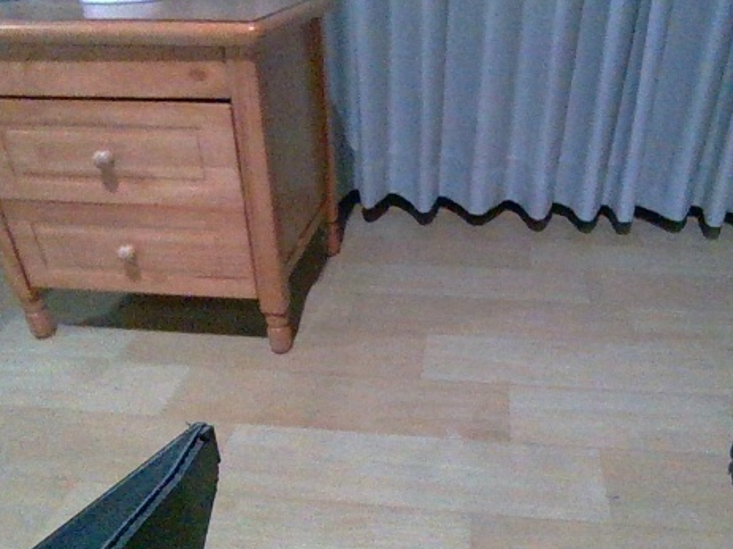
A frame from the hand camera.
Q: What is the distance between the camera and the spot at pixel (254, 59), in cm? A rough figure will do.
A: Depth: 80cm.
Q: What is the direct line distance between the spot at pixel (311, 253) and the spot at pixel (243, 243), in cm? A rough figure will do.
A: 42cm
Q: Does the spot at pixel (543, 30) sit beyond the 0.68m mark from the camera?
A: Yes.
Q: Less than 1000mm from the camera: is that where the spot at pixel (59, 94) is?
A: Yes.
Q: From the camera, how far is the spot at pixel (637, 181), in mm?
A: 1230mm or so.
